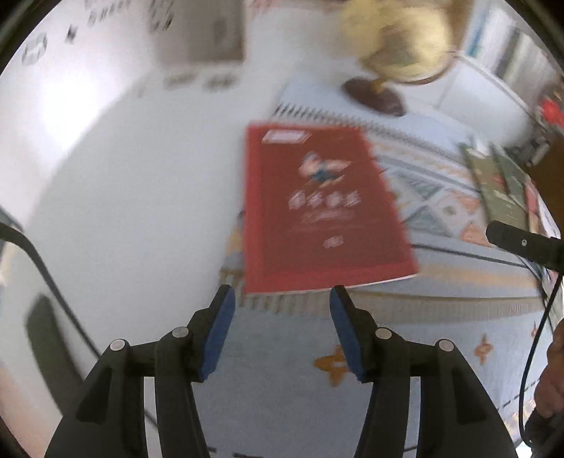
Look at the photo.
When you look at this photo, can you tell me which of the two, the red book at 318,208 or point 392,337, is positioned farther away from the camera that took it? The red book at 318,208.
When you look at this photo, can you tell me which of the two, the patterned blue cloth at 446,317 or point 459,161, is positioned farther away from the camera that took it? Point 459,161.
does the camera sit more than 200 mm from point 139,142 Yes.
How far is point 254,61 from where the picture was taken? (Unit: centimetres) 39.9 cm.
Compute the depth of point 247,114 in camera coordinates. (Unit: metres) 0.289 m.
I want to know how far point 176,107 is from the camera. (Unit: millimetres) 299 mm.
